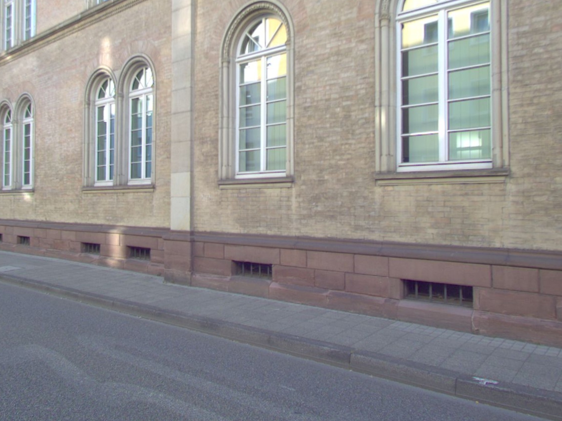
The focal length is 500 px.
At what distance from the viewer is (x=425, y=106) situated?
6.98 metres

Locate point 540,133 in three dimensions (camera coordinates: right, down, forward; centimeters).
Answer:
(269, -79, 556)

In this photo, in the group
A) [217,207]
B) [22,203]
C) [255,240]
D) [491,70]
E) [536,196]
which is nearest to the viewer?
[536,196]

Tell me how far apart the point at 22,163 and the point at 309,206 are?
10.5 m

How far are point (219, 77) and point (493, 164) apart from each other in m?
4.49

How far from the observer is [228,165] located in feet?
27.2

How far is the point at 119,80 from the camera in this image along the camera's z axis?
34.8ft

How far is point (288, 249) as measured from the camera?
744 cm

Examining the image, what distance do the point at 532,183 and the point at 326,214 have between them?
252 centimetres

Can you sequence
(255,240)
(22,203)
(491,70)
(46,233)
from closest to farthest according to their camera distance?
(491,70)
(255,240)
(46,233)
(22,203)

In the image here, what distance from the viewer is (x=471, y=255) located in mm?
5989

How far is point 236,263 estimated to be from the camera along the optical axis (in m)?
8.15

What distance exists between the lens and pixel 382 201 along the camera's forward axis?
664 centimetres

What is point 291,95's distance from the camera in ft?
27.2

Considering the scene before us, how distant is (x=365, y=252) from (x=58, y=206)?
8.80 m

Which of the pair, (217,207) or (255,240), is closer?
(255,240)

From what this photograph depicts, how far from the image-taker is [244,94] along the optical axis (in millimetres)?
8528

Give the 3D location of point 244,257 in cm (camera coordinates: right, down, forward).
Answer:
(-60, 72, 792)

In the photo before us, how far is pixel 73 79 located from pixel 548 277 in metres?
10.8

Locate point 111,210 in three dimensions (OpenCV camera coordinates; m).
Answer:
(-3.82, 0.02, 10.81)

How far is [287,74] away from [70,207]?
697cm

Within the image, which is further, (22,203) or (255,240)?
(22,203)

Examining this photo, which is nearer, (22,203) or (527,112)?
(527,112)
